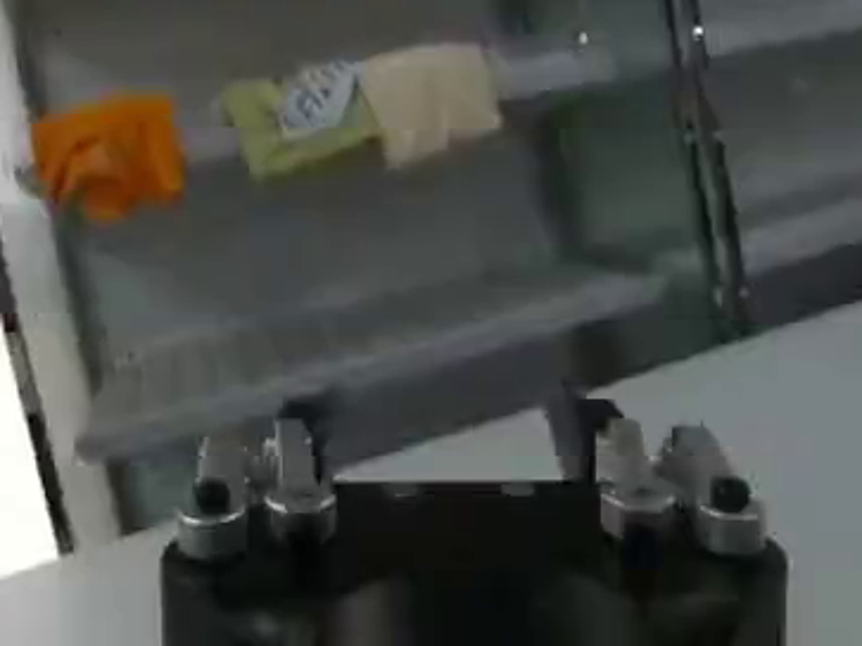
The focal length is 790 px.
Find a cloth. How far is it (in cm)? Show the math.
Pixel: (108, 153)
Edge pixels: (38, 178), (179, 143)
Span in the image = √((179 - 38)² + (178 - 143)²) = 145 px
Real span ≈ 18.3 cm
Distance = focal length × real span / span in the image = 790 × 18.3 / 145 = 99.7 cm
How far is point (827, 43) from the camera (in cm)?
177.4
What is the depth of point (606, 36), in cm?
127.9
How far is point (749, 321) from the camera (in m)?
1.170
